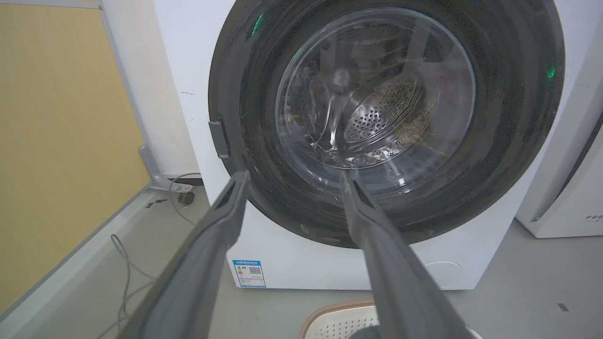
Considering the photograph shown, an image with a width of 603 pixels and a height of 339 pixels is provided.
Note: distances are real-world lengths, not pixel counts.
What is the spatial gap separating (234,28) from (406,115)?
30.6 centimetres

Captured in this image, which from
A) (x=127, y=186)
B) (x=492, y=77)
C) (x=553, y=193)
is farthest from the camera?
(x=127, y=186)

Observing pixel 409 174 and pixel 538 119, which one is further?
pixel 409 174

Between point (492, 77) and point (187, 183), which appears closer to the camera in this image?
point (492, 77)

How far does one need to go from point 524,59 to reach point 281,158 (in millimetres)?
367

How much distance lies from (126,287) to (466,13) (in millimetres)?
994

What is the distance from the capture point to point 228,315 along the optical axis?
22.65 inches

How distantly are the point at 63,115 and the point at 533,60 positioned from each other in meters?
1.088

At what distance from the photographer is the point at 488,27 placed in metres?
0.270

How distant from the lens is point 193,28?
0.316 meters

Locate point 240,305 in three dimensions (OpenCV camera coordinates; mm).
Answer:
(-154, 373, 595)

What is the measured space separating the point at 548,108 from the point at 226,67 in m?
0.437

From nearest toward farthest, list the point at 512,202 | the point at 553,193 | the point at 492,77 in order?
the point at 492,77 → the point at 512,202 → the point at 553,193

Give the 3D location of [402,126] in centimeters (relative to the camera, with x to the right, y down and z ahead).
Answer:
(18.6, -6.6, 41.2)

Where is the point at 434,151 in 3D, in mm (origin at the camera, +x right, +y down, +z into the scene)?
(238, -21, 401)

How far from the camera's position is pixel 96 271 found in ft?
2.380

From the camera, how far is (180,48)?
0.330 m

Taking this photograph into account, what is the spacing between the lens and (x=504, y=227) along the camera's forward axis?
446 millimetres

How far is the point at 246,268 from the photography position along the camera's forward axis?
1.841ft

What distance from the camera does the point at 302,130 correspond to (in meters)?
0.412

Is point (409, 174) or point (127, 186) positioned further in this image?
point (127, 186)

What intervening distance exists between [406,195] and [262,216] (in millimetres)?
278

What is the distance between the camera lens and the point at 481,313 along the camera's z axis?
526 millimetres
